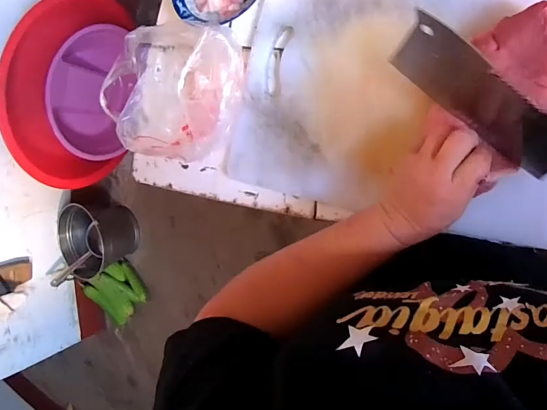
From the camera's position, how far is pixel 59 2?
1319 mm

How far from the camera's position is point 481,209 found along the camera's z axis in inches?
14.92

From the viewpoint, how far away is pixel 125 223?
1.696 metres

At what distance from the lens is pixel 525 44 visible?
302 mm

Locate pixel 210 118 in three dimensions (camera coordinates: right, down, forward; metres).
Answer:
(-0.079, -0.100, 0.475)

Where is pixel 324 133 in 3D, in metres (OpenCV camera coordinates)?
(0.056, -0.080, 0.443)

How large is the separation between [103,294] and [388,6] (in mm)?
1827

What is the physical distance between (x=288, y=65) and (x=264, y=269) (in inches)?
9.36

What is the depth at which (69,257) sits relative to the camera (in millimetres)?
1715

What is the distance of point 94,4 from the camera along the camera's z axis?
139.7cm

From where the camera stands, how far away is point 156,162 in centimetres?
57.1

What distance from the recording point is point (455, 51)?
298 mm

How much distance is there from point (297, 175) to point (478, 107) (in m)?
0.217

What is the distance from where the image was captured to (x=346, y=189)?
45.2cm

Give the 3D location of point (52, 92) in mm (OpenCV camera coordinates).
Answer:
(-871, -371, 1320)
